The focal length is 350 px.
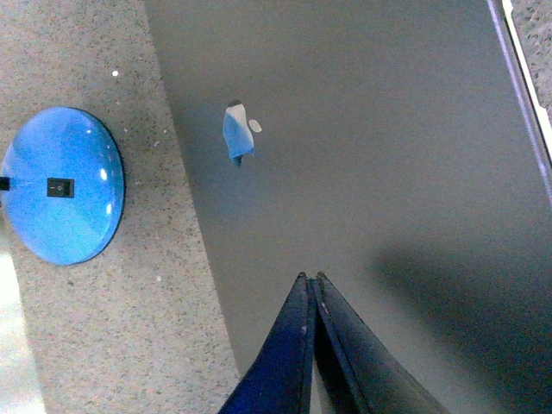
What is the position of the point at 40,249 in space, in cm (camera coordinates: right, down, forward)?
(-21.1, 3.4, 30.5)

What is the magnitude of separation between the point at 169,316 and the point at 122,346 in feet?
0.196

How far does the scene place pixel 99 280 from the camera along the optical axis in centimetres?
29.9

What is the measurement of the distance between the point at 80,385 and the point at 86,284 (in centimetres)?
9.7

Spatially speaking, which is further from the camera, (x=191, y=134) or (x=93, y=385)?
(x=93, y=385)

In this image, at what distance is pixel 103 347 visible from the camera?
0.301m

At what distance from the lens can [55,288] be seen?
0.322m

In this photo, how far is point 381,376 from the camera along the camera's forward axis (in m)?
0.063

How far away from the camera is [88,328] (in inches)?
12.11

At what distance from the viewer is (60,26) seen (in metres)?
0.304

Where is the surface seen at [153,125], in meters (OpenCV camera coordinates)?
(-0.097, -0.068, 0.270)

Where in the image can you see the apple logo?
(237, 133)

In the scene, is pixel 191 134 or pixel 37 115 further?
pixel 37 115

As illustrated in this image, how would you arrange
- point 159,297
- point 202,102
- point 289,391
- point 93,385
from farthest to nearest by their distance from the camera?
point 93,385
point 159,297
point 202,102
point 289,391

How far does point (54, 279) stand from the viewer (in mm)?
322

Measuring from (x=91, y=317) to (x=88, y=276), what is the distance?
37mm

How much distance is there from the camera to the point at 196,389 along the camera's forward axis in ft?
0.870

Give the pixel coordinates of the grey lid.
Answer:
(371, 155)

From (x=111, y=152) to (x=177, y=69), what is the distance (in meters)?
0.086
